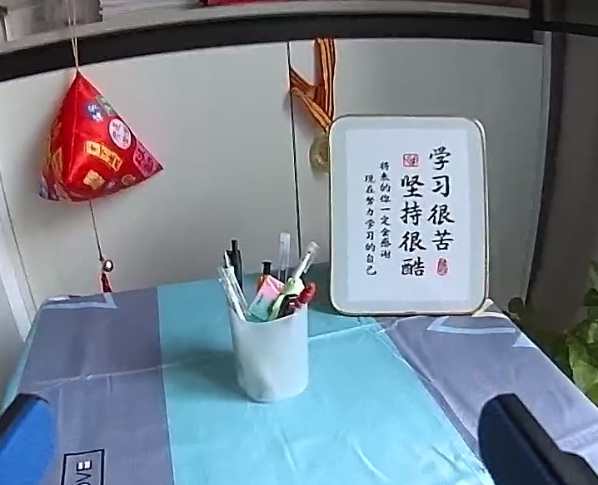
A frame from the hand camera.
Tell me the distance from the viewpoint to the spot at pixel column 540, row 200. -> 1041 mm.
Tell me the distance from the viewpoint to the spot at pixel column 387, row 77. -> 863 mm.
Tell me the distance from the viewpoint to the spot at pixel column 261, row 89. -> 826 mm.
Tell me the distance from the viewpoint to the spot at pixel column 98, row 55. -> 755 mm.
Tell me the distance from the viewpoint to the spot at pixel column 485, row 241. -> 596 mm.
